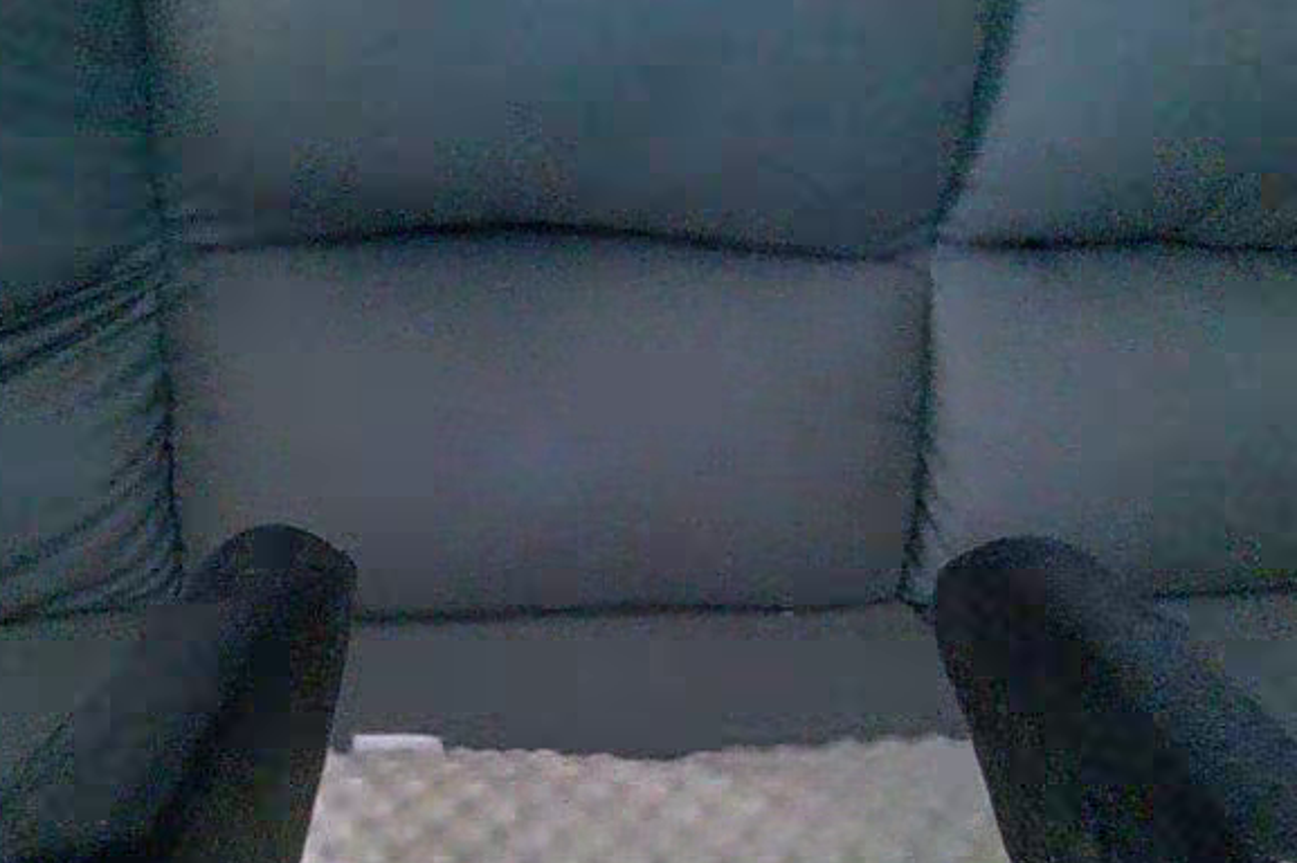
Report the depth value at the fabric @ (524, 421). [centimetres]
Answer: Depth: 57.4 cm.
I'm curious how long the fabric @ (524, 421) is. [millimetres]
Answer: 496 mm.
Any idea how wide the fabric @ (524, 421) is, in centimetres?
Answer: roughly 23.8 cm
